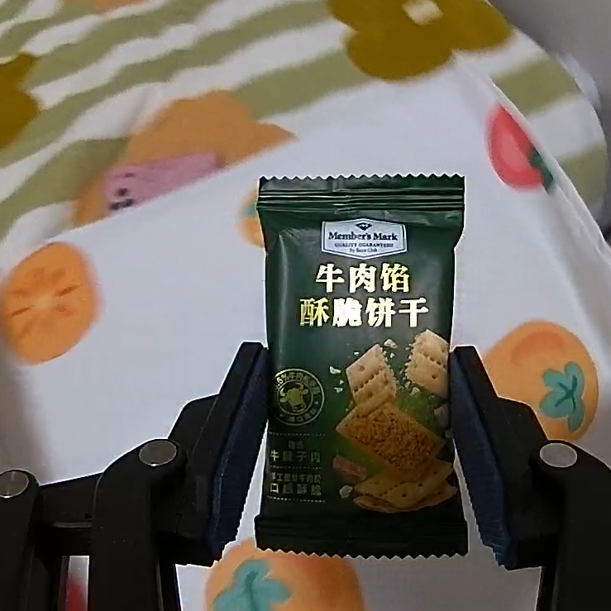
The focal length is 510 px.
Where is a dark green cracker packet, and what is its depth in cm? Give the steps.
Location: (361, 252)
Edges: (269, 366), (446, 365)
Apparent size = sqrt((446 - 269)^2 + (366 - 365)^2) = 177 px
Real size: about 4.1 cm
Depth = focal length * real size / apparent size = 510 * 4.1 / 177 = 11.8 cm
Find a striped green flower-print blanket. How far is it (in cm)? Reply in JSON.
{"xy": [187, 32], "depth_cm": 68.4}
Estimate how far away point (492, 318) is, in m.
0.29
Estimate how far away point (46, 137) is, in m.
0.57
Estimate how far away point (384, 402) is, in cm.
11.2
